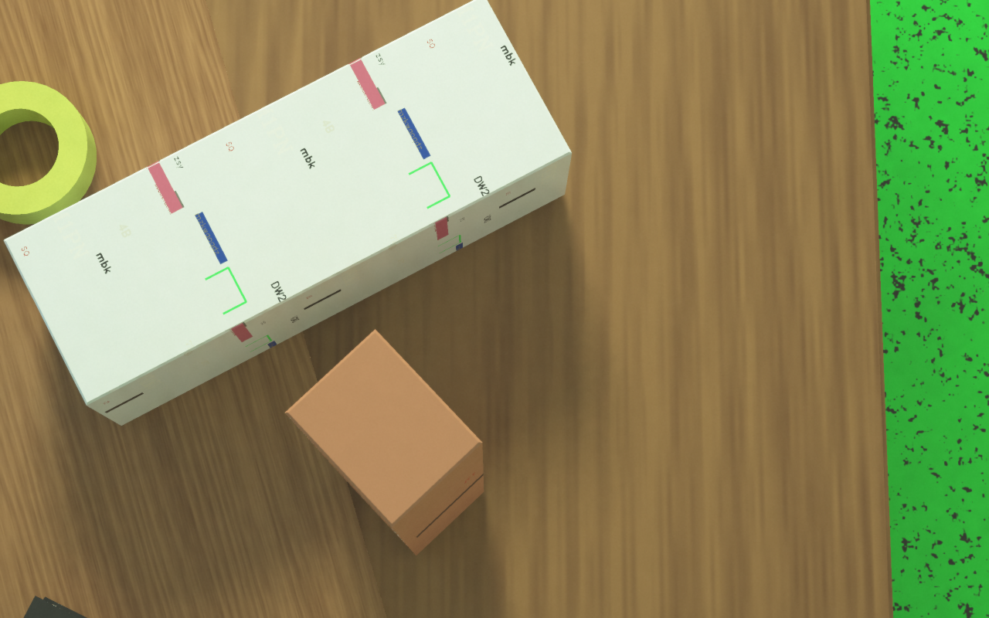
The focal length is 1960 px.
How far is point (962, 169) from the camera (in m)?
1.579
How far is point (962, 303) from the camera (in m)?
1.561
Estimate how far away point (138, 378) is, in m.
0.716
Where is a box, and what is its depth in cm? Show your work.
Pixel: (393, 441)
Opposite edges: (350, 484), (441, 399)
Apparent size = √((441 − 350)² + (484 − 399)²) = 125 px
Physical size ≈ 3.7 cm
Distance = focal length × physical size ÷ apparent size = 1960 × 3.7 ÷ 125 = 58.0 cm
